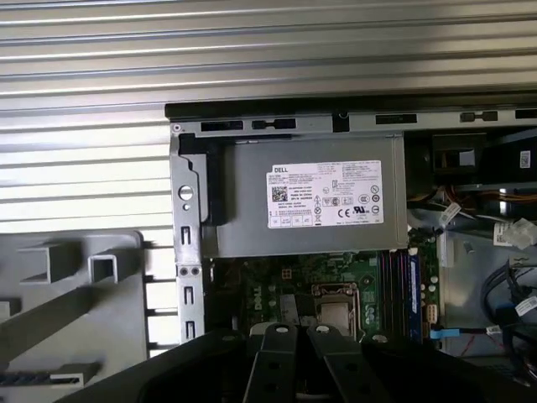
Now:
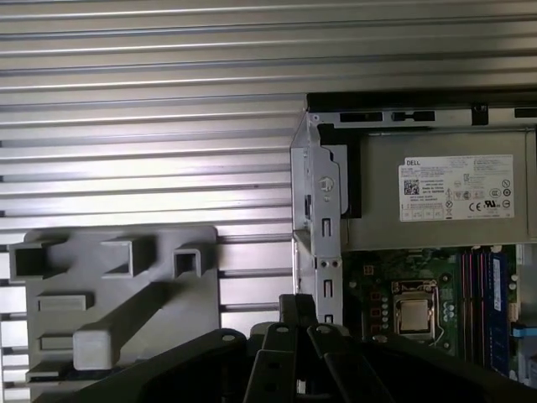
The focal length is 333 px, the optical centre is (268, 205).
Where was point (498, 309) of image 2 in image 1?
[415, 311]
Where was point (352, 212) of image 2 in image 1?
[213, 220]
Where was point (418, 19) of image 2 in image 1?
[337, 24]
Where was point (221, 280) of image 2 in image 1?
[148, 285]
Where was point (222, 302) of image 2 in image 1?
[149, 307]
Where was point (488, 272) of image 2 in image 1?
[408, 274]
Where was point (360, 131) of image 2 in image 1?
[221, 140]
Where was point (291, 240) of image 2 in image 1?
hidden
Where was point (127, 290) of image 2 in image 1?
[53, 295]
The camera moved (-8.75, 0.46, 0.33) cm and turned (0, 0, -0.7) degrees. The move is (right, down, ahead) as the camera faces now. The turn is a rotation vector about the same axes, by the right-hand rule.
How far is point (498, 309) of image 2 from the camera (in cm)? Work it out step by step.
Same point in image 1: (415, 311)
Lens distortion: small
Without the rotation = (415, 311) rotated by (0, 0, 0.7) degrees = (414, 313)
Parallax in x = 414 - 498 = -84 px
Pixels from centre = 414 - 268 = 146 px
Depth = (focal length * move right - pixels from centre * move ahead) / parallax = (333 * (-8.75) - 146 * 0.33) / (-84) = (-2913.75 - 48.18) / (-84) = -2961.93 / (-84) = 35.3 cm
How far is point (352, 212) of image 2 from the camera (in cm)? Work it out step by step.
Same point in image 1: (213, 220)
Lens distortion: small
Without the rotation = (213, 220) rotated by (0, 0, 0.7) degrees = (213, 219)
Parallax in x = 213 - 352 = -139 px
Pixels from centre = 213 - 268 = -55 px
Depth = (focal length * move right - pixels from centre * move ahead) / parallax = (333 * (-8.75) - (-55) * 0.33) / (-139) = (-2913.75 - (-18.15)) / (-139) = -2895.6 / (-139) = 20.8 cm
